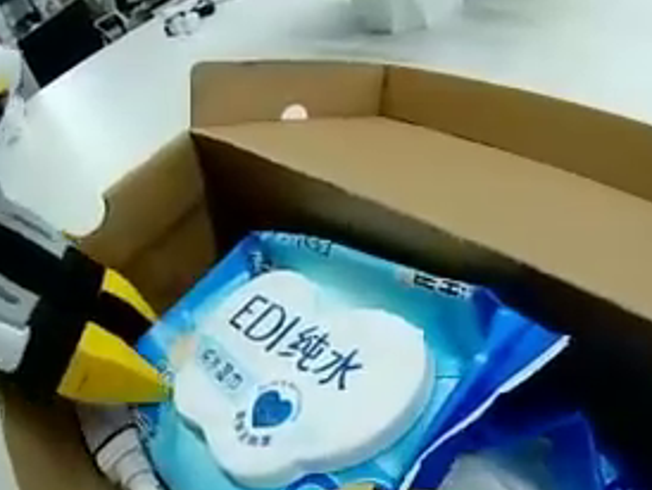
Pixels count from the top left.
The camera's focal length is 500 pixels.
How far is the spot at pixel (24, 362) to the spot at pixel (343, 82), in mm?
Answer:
263 mm
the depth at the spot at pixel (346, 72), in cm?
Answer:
33.3 cm
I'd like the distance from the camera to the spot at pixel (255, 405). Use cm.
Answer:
15.6 cm
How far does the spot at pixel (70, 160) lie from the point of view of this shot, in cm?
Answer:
62.7 cm
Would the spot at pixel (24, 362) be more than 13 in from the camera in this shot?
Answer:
no
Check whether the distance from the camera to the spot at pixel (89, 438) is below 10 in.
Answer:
yes
